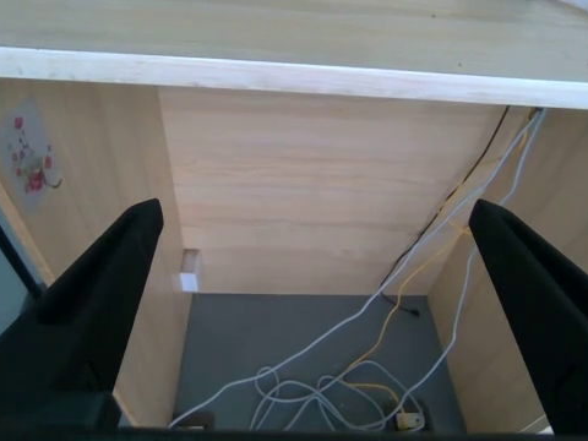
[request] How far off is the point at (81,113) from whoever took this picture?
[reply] 412 millimeters
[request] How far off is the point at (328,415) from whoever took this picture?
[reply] 1029 millimeters
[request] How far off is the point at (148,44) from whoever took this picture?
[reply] 210 millimeters
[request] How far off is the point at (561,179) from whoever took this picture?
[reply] 753 millimeters
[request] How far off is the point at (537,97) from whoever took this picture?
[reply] 214 millimeters
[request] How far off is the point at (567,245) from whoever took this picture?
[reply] 739 millimeters
